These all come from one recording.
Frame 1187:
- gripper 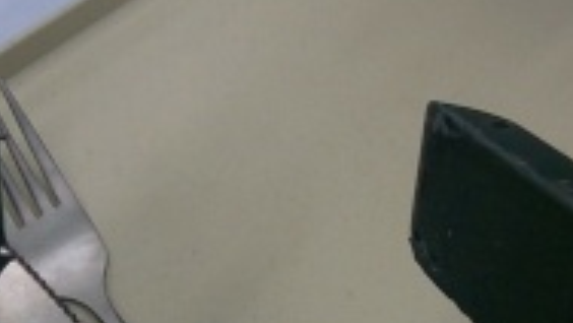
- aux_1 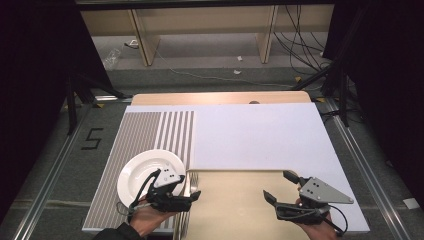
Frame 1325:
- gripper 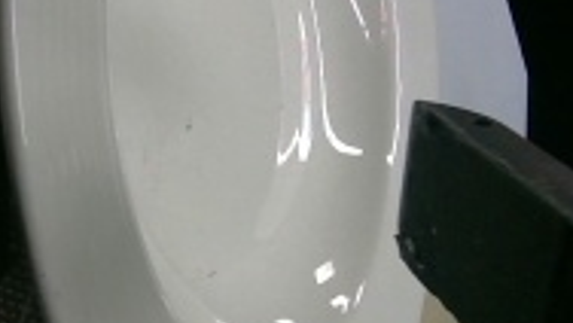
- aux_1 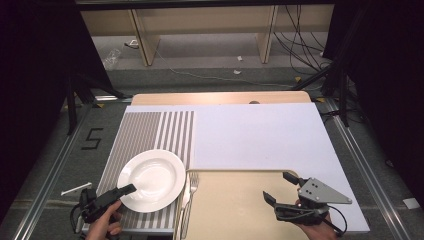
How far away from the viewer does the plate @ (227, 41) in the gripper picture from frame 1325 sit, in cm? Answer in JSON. {"value_cm": 17.6}
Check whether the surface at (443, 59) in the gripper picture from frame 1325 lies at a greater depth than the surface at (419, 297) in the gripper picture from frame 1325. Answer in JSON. {"value": true}
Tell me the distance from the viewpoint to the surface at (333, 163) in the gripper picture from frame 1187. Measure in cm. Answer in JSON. {"value_cm": 21.8}
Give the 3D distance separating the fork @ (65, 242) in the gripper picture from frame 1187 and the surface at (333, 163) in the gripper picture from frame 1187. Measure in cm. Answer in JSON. {"value_cm": 8.8}
